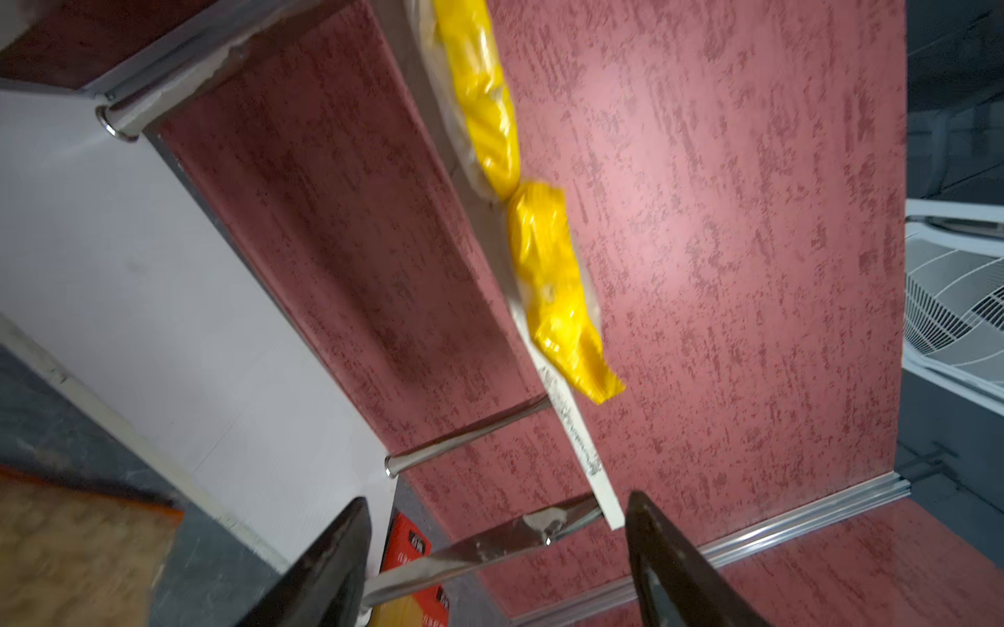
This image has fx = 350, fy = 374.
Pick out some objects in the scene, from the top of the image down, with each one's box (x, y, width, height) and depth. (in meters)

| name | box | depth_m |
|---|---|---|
| yellow plastic bag | [433, 0, 87, 201] | 0.117 |
| yellow plastic bag | [507, 181, 117, 223] | 0.139 |
| white strip | [508, 298, 117, 232] | 0.259 |

